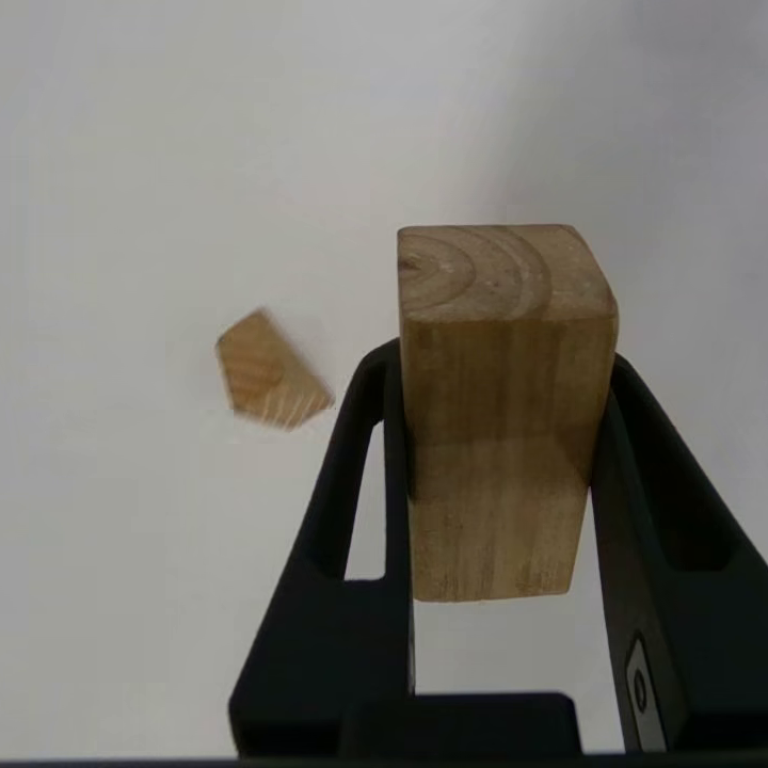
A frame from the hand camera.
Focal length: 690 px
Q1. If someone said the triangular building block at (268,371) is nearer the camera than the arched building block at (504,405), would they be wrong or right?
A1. wrong

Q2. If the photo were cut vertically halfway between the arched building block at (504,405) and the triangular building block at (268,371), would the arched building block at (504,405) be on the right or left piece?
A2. right

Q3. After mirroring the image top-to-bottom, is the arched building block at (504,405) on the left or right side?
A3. right

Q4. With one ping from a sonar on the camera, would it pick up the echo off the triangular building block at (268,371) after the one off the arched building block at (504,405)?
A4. yes

